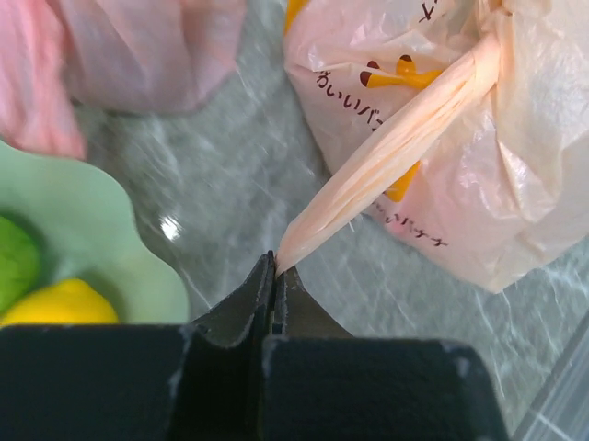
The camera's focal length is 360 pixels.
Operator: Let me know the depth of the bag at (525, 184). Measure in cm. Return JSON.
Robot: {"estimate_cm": 17.6}
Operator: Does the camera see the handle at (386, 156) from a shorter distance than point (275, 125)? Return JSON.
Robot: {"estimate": true}
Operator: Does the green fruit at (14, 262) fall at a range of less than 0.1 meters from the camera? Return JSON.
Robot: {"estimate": false}
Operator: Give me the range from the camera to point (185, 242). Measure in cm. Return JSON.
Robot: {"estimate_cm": 26.5}
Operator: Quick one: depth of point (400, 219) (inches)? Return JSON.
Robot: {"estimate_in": 9.0}
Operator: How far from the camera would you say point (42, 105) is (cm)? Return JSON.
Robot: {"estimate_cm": 18.2}
